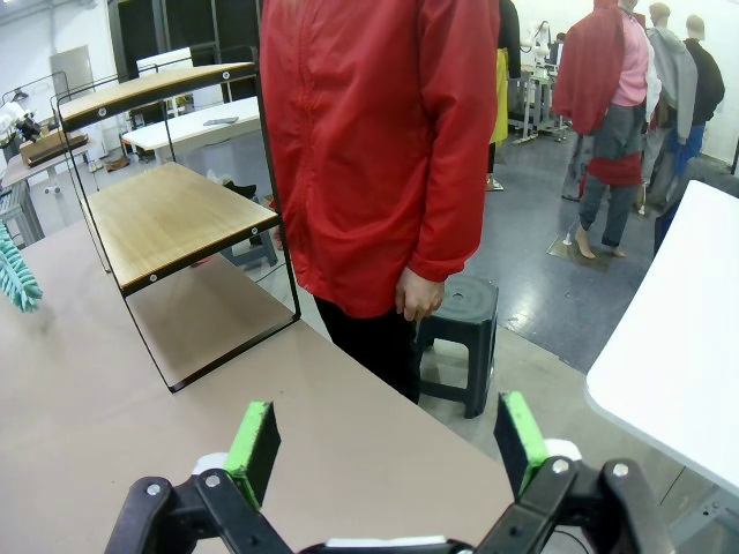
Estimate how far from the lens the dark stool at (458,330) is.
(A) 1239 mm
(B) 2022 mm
(A) 1239 mm
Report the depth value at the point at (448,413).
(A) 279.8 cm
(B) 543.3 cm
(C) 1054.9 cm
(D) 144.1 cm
(D) 144.1 cm
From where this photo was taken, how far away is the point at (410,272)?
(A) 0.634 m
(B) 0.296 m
(A) 0.634 m
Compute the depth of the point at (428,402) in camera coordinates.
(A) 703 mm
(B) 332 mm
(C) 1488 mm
(C) 1488 mm
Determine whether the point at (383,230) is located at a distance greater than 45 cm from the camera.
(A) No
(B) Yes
(B) Yes
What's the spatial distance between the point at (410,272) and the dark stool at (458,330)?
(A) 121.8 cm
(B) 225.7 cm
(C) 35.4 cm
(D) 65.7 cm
(D) 65.7 cm
